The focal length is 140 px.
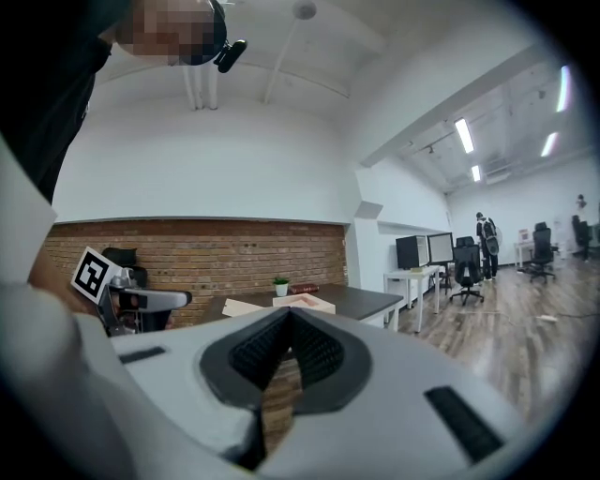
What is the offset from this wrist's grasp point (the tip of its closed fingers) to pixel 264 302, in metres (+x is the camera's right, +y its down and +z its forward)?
(-0.201, 0.401, 0.857)

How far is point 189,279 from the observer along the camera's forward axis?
1021 mm

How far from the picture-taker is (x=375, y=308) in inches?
26.64

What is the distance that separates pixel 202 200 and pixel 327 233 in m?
1.302

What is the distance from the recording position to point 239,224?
1252 mm

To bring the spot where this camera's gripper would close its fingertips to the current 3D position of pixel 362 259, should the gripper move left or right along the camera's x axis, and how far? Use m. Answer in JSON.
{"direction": "right", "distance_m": 0.773}

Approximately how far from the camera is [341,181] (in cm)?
162.5

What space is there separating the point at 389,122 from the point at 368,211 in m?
1.002

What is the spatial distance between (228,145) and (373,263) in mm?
2029

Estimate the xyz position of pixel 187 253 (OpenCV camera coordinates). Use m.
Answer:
(-0.906, 0.120, 1.050)

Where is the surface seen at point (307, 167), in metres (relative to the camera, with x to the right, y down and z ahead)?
(0.158, -0.802, 1.466)

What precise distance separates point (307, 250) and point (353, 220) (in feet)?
2.074

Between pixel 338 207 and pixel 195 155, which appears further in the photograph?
pixel 338 207

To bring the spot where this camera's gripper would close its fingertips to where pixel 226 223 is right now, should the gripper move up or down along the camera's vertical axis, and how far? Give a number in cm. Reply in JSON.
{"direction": "up", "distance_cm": 19.8}

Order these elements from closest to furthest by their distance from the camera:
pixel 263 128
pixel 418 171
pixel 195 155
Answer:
pixel 195 155 → pixel 263 128 → pixel 418 171

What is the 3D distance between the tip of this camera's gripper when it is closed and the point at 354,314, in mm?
711

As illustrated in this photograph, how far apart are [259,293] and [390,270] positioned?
188.7 centimetres

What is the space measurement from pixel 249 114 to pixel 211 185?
41.07 inches

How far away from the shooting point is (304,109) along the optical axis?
5.273 feet

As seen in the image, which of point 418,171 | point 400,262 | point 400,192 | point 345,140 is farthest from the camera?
point 418,171

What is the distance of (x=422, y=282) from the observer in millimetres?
1326

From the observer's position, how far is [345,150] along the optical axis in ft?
5.483

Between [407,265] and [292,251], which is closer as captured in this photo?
[292,251]

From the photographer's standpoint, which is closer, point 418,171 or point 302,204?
point 302,204

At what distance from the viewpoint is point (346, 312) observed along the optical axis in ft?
2.252

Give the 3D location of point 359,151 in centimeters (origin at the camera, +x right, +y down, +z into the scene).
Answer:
(79.7, -106.9, 146.4)

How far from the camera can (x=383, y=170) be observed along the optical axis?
208.9 cm
